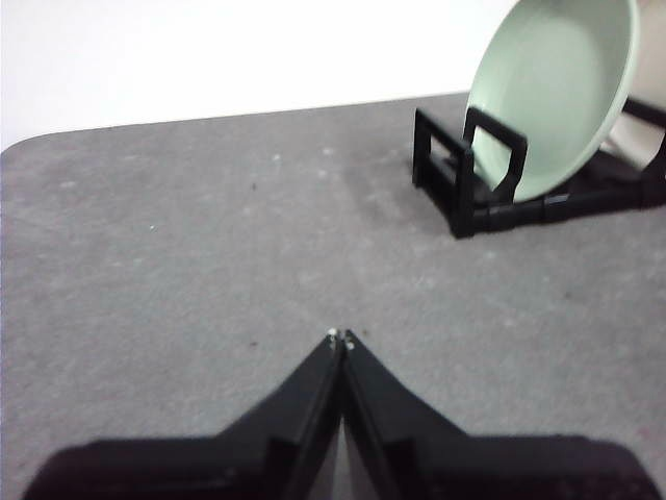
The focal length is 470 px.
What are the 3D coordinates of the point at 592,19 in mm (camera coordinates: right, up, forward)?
(210, 193, 395)

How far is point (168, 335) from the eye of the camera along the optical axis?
1.041ft

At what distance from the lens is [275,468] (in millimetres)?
59

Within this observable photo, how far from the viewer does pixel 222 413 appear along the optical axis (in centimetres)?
26.4

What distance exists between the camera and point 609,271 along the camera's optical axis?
1.165 feet

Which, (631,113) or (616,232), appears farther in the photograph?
(631,113)

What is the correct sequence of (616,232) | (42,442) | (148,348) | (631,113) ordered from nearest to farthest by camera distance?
(42,442)
(148,348)
(616,232)
(631,113)

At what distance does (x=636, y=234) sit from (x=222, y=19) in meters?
0.576

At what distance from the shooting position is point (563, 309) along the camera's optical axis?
0.321 m

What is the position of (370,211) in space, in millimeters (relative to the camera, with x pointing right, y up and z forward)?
(29, 37, 451)

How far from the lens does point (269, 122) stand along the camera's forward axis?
688 mm

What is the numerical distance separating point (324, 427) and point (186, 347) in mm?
233

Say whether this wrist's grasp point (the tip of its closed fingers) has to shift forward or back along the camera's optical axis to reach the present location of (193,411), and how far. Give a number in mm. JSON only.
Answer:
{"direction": "forward", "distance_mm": 133}

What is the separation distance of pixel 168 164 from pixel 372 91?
0.351 m

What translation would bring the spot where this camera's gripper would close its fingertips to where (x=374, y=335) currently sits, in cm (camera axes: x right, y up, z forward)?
(2.2, -2.9, 17.6)

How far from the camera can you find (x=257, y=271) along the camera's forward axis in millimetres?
374

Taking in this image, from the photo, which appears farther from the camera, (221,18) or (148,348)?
(221,18)

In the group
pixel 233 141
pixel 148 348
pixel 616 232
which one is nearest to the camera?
pixel 148 348

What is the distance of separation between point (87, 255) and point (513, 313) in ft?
1.127

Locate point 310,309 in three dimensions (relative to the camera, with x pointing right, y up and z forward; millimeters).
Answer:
(-21, -42, 333)

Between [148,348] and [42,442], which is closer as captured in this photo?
[42,442]

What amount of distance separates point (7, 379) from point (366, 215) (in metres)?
0.299

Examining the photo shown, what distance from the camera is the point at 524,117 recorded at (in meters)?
0.461

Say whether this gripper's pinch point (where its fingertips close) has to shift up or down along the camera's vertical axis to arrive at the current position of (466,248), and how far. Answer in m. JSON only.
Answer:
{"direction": "up", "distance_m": 0.029}

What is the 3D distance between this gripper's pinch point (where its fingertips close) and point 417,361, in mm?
168

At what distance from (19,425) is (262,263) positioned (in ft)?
0.618

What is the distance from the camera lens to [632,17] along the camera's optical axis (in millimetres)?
344
